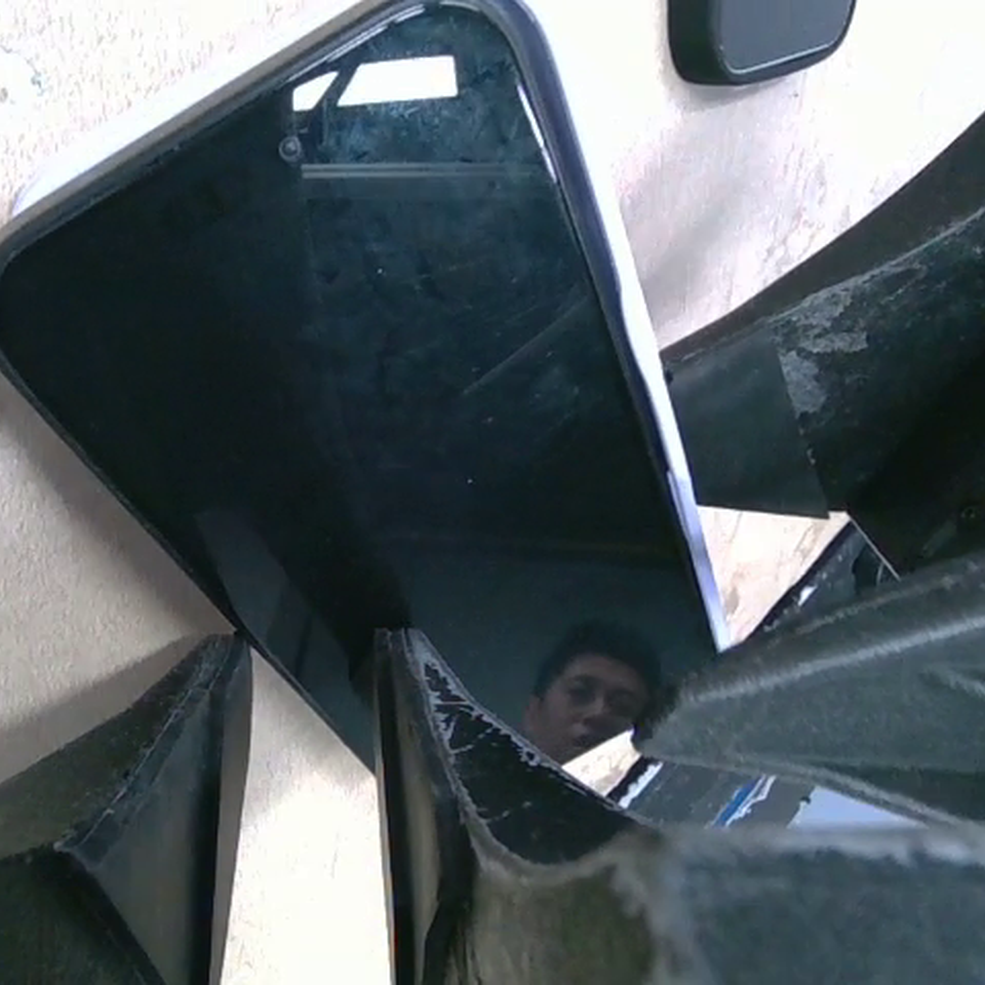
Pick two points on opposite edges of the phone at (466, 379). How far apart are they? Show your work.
Real span ≈ 7.4 cm
Edges: (161, 540), (637, 290)
Apparent span = sqrt((637 - 161)^2 + (540 - 290)^2) = 538 px
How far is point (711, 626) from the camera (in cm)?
16.5
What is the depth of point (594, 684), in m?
0.165
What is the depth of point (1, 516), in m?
0.124
